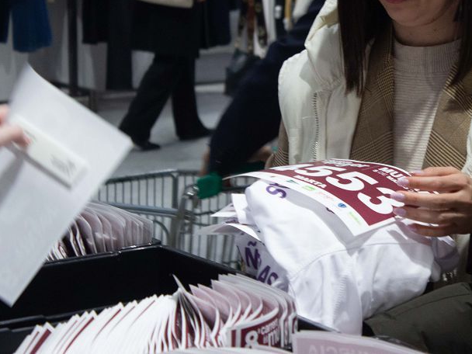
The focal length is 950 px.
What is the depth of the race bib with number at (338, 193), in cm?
149.9
